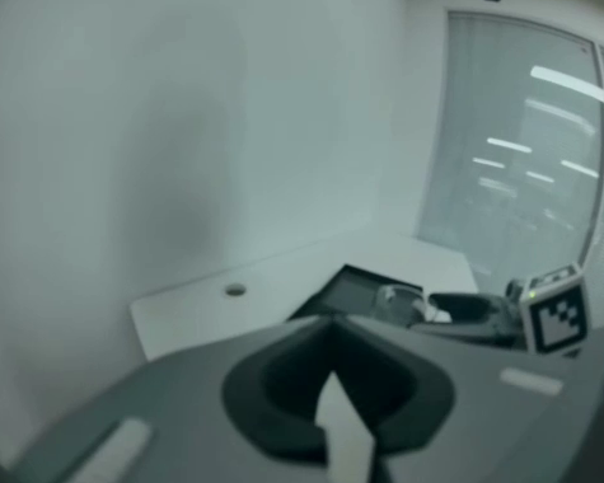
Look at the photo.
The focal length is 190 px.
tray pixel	(347, 284)
